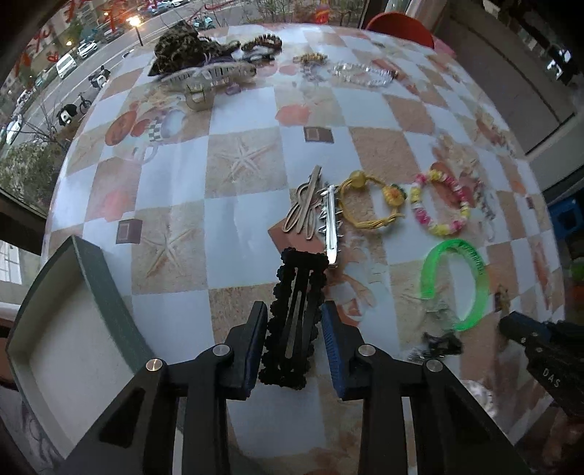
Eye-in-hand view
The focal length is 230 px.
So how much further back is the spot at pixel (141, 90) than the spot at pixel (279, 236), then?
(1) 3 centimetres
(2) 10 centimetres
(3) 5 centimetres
(1)
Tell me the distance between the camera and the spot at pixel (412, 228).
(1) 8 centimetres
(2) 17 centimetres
(2)
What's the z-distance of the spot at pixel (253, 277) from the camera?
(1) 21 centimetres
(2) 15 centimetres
(2)
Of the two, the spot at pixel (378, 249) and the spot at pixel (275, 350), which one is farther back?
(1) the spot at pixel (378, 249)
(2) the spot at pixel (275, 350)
(1)
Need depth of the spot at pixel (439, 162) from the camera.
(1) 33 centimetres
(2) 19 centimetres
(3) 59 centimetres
(2)
